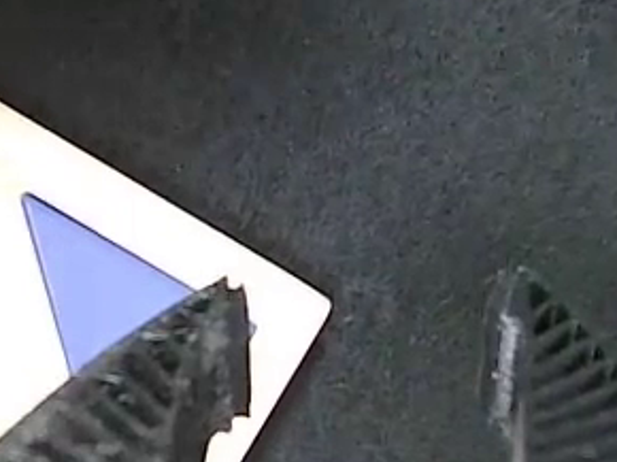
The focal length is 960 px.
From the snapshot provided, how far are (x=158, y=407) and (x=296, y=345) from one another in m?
0.076

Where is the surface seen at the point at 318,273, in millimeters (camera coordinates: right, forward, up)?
(2, 184, -8)

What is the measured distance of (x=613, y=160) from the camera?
0.187 m

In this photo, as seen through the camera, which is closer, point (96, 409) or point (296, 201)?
point (96, 409)

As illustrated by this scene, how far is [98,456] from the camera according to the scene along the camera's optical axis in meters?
0.099

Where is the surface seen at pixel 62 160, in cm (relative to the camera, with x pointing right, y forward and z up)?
(-4.4, 17.4, 1.3)

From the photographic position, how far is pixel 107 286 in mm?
177

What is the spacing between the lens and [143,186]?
17.7 centimetres

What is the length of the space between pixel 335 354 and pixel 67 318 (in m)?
0.050

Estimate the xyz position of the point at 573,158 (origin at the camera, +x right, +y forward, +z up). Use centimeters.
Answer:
(5.1, 18.6, 1.4)

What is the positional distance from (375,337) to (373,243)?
0.71 inches

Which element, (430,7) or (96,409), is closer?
(96,409)

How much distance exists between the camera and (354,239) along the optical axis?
7.25 inches

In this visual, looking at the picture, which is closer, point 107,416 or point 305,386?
point 107,416

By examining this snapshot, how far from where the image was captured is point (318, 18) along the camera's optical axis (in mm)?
180

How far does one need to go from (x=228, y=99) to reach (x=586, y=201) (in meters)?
0.072

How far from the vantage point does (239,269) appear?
7.01 inches

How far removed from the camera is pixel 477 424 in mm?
189

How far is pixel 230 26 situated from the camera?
17.9 cm

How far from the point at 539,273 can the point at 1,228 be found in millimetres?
101

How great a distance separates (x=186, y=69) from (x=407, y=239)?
0.053 m
